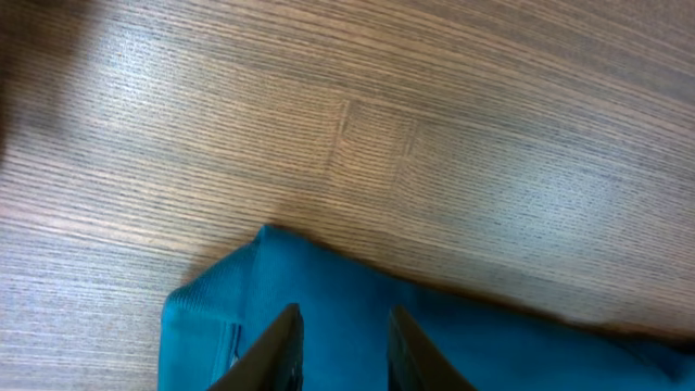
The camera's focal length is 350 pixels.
In the tool frame, what is the left/right and up/down move toward the blue fabric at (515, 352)?
Answer:
right by 3.8 inches; down by 3.9 inches
What is the depth gap between the gripper fingertips and the blue fabric, along the approach direction only?
Answer:
roughly 2.8 inches
